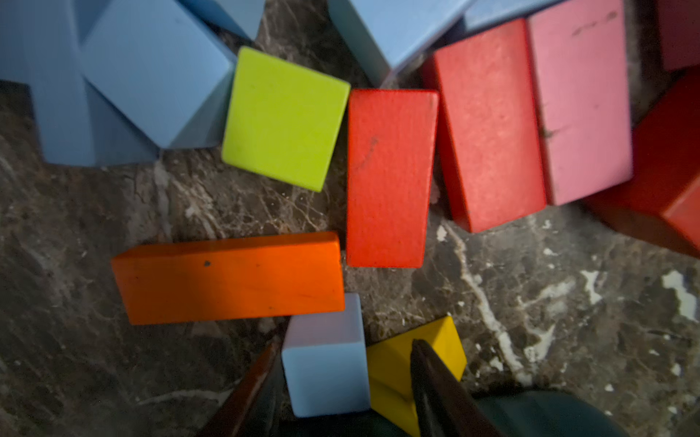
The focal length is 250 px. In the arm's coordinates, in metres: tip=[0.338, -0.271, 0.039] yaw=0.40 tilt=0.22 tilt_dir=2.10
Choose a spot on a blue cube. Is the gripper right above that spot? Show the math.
Blue cube: at (325, 374)
Where the gripper would land: (344, 350)
Error right in the image ≈ -0.007 m
Error up in the image ≈ -0.004 m
Image right, in the arm's axes = (cos(yaw), sin(yaw)) = (cos(0.40), sin(0.40)) = (0.921, 0.389)
Image up, in the arm's axes = (-sin(yaw), cos(yaw)) = (-0.389, 0.921)
Move = error right * image right + error up * image up = -0.007 * (0.921, 0.389) + (-0.004) * (-0.389, 0.921) = (-0.005, -0.006) m
New position = tip + move = (0.338, -0.271) + (-0.005, -0.006) = (0.333, -0.277) m
Distance to move = sqrt((-0.005)^2 + (-0.006)^2) = 0.008 m
Lined up (within 0.02 m)? 0.008 < 0.02, so yes
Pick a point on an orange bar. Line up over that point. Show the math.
Orange bar: at (231, 278)
Where the gripper would land: (344, 350)
Error right in the image ≈ -0.045 m
Error up in the image ≈ 0.025 m
Image right, in the arm's axes = (cos(yaw), sin(yaw)) = (cos(0.40), sin(0.40)) = (0.921, 0.389)
Image up, in the arm's axes = (-sin(yaw), cos(yaw)) = (-0.389, 0.921)
Move = error right * image right + error up * image up = -0.045 * (0.921, 0.389) + 0.025 * (-0.389, 0.921) = (-0.051, 0.006) m
New position = tip + move = (0.338, -0.271) + (-0.051, 0.006) = (0.287, -0.265) m
Distance to move = sqrt((-0.051)^2 + 0.006^2) = 0.051 m
Lined up already (within 0.02 m)? 0.051 >= 0.02, so no
